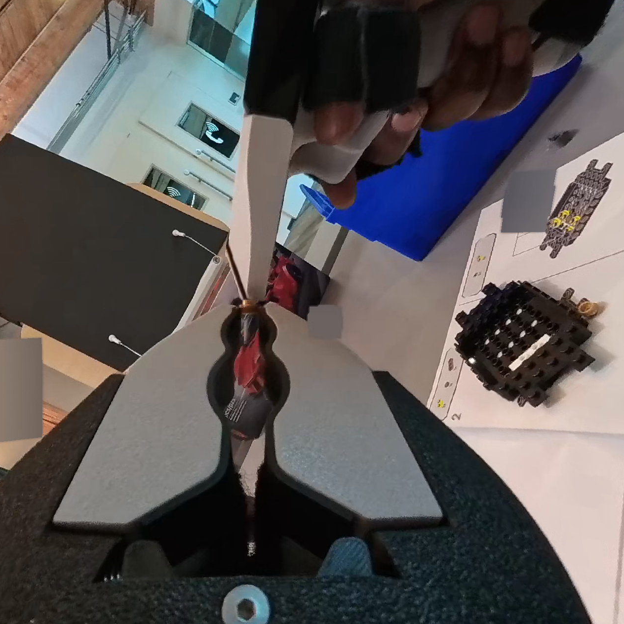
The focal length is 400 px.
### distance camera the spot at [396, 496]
69 millimeters.

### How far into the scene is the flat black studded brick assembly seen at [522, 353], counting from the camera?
235 millimeters.

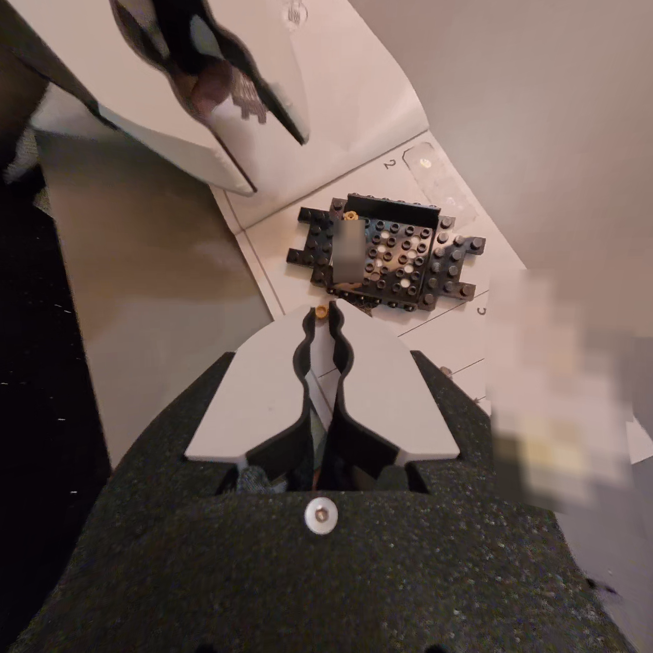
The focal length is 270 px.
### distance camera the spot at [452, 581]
42 millimeters.

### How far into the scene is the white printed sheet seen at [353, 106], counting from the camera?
166 millimeters.

